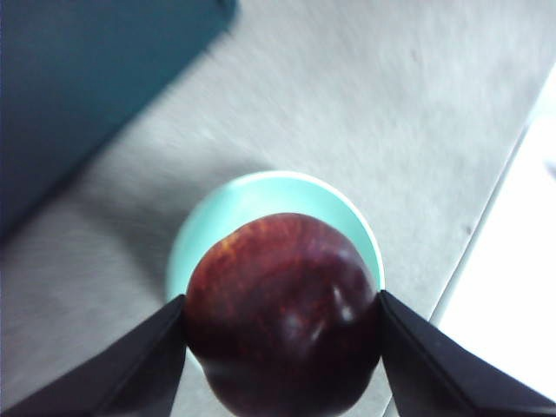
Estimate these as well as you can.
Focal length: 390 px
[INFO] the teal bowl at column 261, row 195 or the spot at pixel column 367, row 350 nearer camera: the spot at pixel column 367, row 350
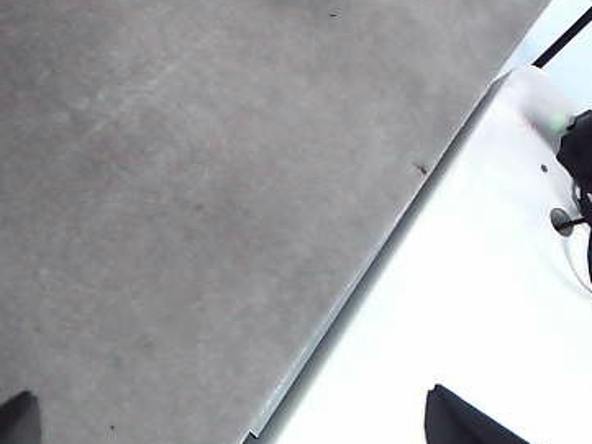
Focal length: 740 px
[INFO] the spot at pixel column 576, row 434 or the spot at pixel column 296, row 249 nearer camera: the spot at pixel column 296, row 249
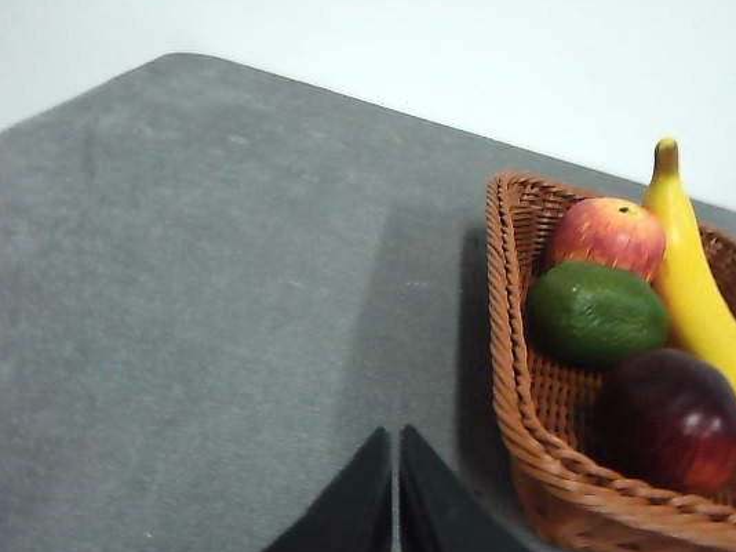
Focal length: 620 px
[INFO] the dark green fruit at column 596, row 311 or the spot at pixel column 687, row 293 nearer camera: the dark green fruit at column 596, row 311
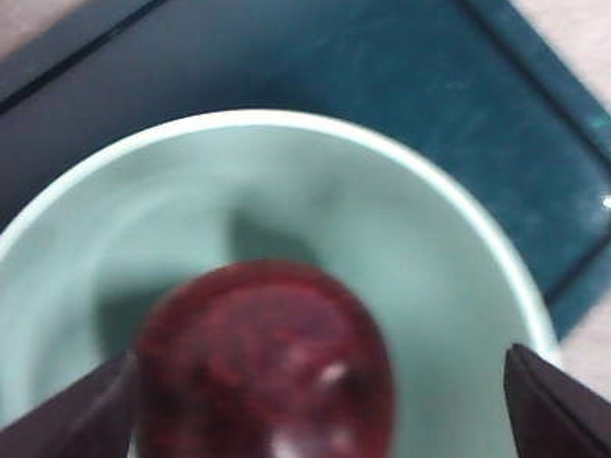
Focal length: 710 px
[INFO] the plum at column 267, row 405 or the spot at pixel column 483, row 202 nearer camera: the plum at column 267, row 405
